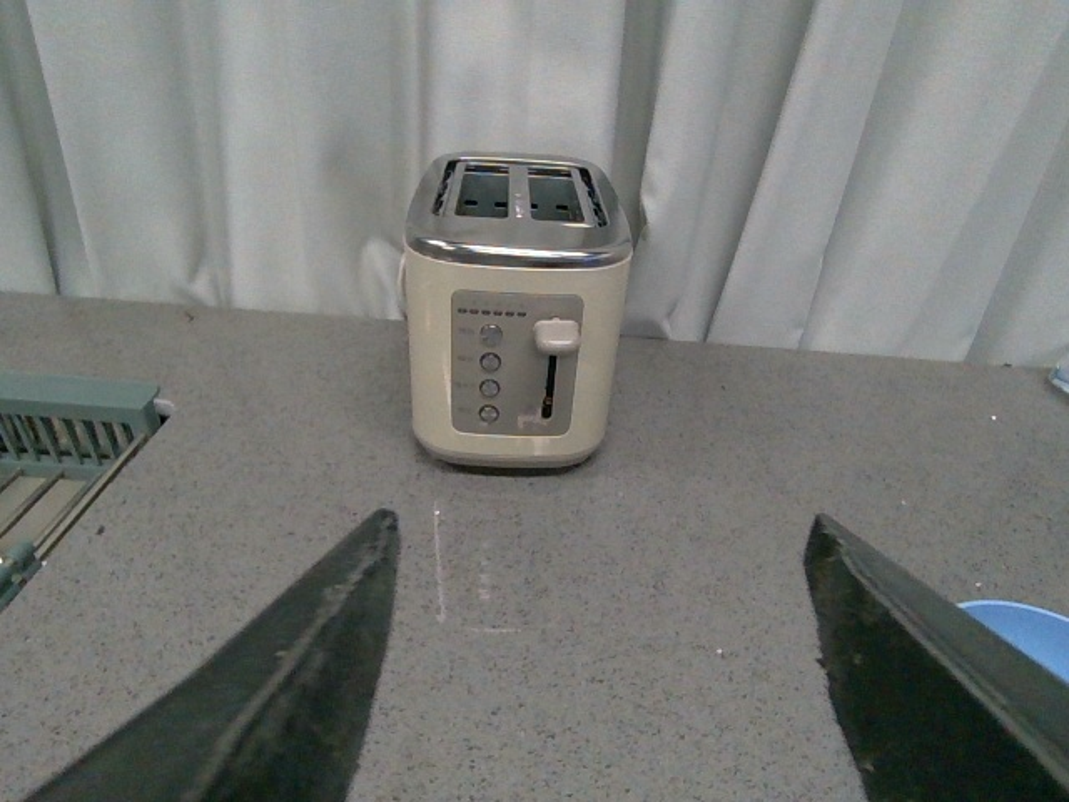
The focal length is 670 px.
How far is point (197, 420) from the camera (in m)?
0.56
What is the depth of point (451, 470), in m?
0.52
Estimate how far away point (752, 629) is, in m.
0.40
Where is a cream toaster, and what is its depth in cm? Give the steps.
Position in the image: (485, 360)
Opposite edges: (406, 304), (620, 317)
Apparent size = √((620 − 406)² + (317 − 304)²) = 214 px
True size ≈ 14.2 cm
Depth = focal length × true size ÷ apparent size = 670 × 14.2 ÷ 214 = 44.5 cm
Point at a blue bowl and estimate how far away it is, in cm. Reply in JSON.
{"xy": [1038, 630], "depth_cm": 35.8}
